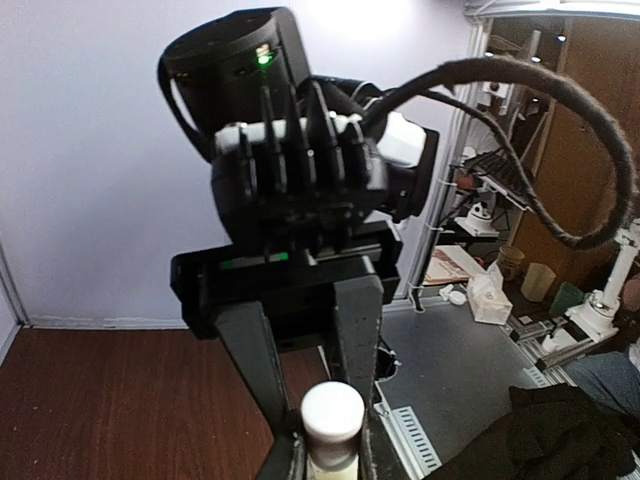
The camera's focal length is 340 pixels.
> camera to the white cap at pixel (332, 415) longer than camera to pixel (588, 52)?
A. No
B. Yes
A
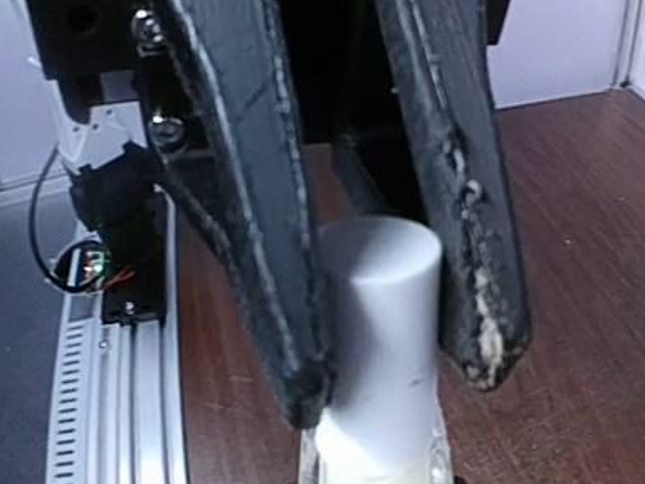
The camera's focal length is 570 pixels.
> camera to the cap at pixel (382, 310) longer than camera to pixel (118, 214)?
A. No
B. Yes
A
